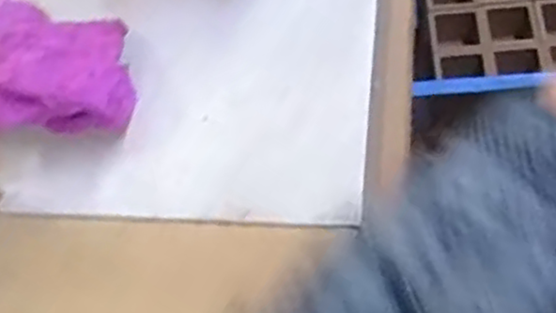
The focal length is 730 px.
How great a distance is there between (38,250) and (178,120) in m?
0.10

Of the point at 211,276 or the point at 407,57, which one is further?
the point at 407,57

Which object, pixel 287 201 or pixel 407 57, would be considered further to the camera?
pixel 407 57

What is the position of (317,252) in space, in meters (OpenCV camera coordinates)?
(0.020, 0.045, 0.353)

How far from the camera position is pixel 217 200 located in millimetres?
379

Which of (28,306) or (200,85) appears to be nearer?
(28,306)

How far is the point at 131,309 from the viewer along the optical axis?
36.2 centimetres

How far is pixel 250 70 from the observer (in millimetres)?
412

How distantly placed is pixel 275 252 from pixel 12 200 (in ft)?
0.46

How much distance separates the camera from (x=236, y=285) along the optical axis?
0.35 metres

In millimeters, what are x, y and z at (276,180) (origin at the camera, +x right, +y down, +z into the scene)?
(0, 12, 379)

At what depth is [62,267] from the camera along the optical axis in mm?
375

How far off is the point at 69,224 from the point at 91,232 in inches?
0.51

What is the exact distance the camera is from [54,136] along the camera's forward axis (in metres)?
0.41

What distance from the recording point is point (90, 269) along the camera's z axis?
373 millimetres

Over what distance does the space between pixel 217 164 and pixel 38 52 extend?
105mm

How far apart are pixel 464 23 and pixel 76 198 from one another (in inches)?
22.14

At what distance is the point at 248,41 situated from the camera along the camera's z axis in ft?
1.39

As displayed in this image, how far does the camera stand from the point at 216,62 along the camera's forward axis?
42.0cm

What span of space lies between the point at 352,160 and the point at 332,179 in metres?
0.01

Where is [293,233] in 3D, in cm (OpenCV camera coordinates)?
(0.8, 3.7, 36.3)
